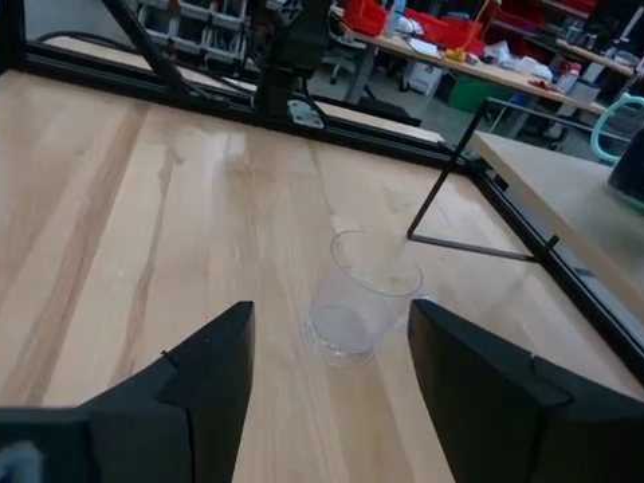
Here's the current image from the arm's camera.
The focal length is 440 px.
(1) Please report the distance between the lens and the spot at (279, 365). I need it in centimeters. Round it. Number only.
Solution: 32
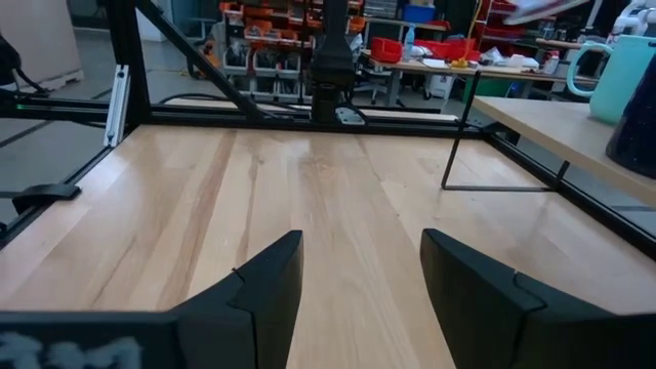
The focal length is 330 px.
(2) Please report the distance between the lens and the spot at (261, 229). I need it in centimeters. Round it. Number only.
Solution: 38
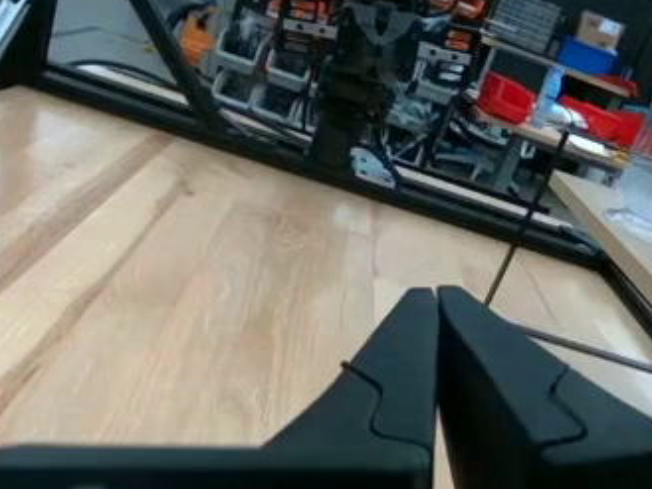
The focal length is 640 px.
(3) Please report the distance between the lens and the spot at (434, 272). I need it in centimeters. Round it. Number only.
Solution: 62
